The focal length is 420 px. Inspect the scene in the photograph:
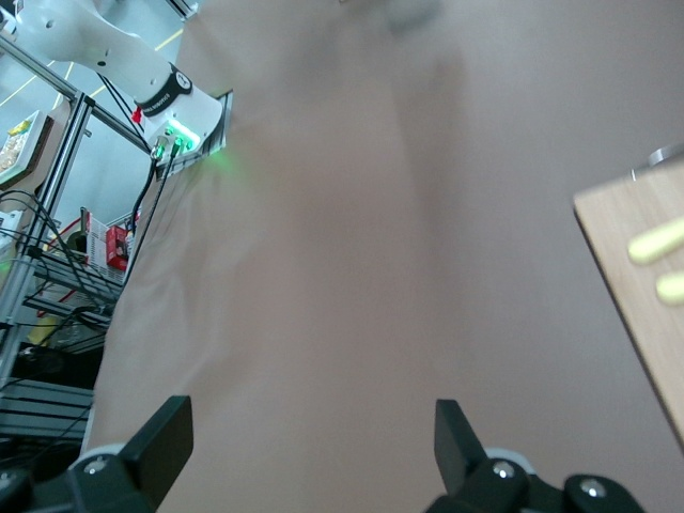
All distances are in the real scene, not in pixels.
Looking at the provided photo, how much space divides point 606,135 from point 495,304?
0.254 m

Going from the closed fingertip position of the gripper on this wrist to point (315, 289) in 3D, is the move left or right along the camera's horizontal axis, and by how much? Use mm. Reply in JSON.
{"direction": "left", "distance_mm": 33}

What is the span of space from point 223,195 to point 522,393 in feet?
2.187

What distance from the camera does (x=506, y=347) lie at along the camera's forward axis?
0.461 m

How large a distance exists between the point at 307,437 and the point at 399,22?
0.766 meters

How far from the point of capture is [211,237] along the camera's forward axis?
816 millimetres

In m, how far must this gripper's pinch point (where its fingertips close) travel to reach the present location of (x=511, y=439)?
0.340

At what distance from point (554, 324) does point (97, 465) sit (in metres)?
0.450

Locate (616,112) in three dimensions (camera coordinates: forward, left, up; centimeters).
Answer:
(51.4, -34.1, 18.3)

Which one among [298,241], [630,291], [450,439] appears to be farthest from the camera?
[298,241]

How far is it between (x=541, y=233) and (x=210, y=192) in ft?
2.175

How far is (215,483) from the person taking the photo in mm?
573

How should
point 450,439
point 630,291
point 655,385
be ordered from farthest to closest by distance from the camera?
1. point 630,291
2. point 655,385
3. point 450,439

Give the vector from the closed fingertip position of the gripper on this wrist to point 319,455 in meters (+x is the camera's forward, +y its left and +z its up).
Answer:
(0.352, 0.021, -0.188)

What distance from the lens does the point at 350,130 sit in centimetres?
74.6

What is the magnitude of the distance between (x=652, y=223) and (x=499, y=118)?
25.7cm

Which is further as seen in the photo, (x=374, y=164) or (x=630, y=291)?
(x=374, y=164)

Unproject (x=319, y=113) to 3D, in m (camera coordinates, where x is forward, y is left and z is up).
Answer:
(0.813, 0.051, 0.284)

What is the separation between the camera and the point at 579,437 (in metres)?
0.394

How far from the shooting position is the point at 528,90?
1.945 feet

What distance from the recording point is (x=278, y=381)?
1.947 feet

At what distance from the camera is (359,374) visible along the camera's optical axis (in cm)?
53.6

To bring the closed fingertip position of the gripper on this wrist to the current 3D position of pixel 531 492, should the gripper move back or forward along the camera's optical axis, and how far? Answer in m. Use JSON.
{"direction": "back", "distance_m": 0.065}

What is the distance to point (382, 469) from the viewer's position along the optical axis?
472 millimetres

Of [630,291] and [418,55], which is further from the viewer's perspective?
[418,55]

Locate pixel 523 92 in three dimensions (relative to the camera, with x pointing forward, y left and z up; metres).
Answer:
(0.596, -0.259, 0.241)

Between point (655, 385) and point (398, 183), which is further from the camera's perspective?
point (398, 183)
